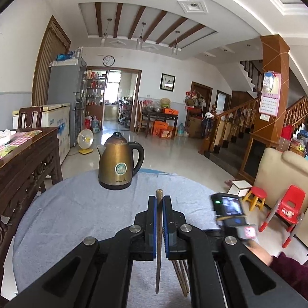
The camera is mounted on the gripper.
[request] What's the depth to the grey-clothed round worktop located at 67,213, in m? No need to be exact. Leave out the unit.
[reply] 0.41
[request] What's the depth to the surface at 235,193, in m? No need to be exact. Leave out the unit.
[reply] 1.60
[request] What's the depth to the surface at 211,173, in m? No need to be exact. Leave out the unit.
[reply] 2.40
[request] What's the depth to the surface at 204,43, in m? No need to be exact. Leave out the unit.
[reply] 2.63
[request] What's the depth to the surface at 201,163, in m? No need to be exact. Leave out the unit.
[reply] 2.76
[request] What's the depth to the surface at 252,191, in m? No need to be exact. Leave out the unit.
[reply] 1.47
